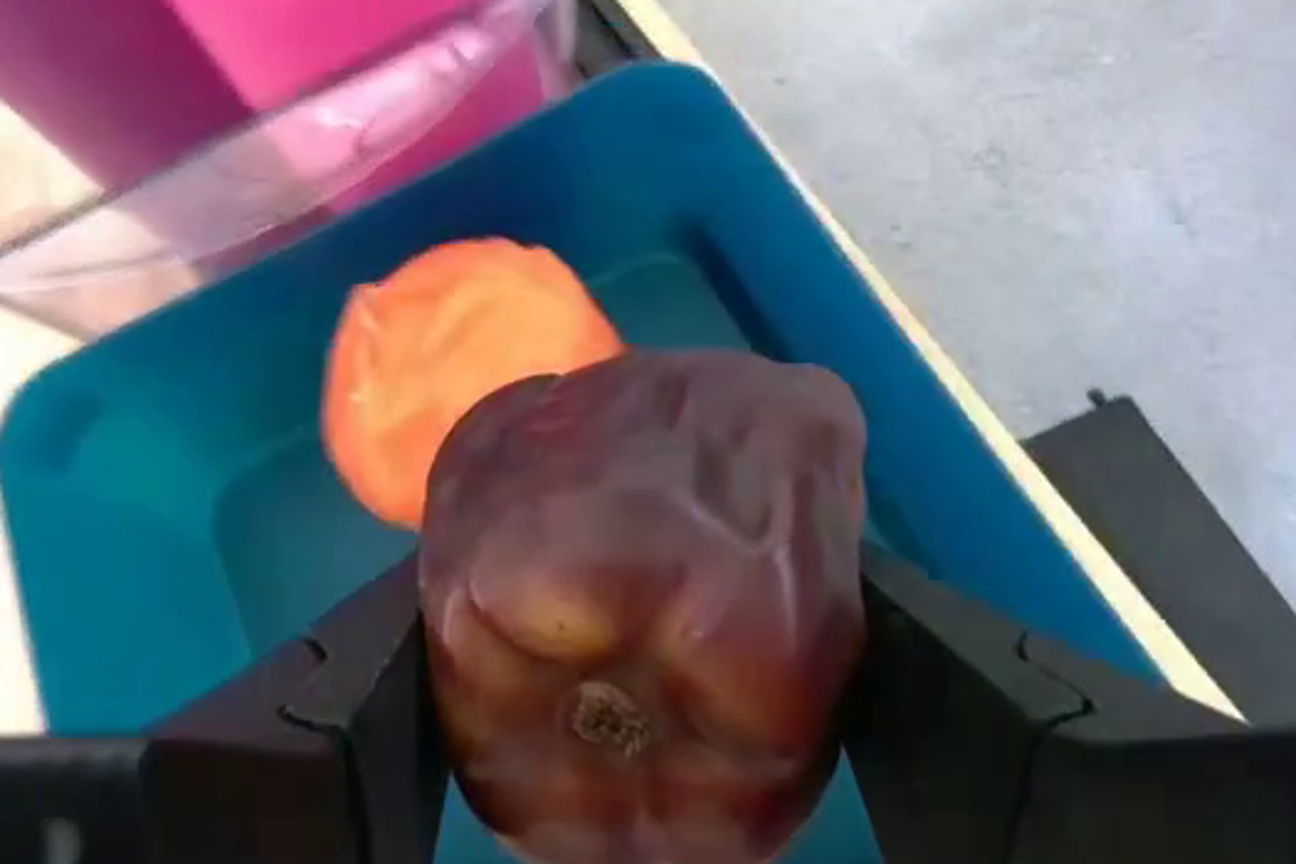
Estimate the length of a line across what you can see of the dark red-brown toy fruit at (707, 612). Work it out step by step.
True size ≈ 4.3 cm
Endpoints: (423, 612), (862, 612)
Apparent size = 862 - 423 = 439 px
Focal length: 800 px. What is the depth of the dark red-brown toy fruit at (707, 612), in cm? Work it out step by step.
Distance = focal length × true size / apparent size = 800 × 4.3 / 439 = 7.8 cm
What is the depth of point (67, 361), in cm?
18.5
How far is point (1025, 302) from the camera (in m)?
1.085
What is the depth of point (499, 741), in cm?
7.8
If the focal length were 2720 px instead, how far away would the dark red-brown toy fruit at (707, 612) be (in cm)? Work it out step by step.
Distance = focal length × true size / apparent size = 2720 × 4.3 / 439 = 26.6 cm
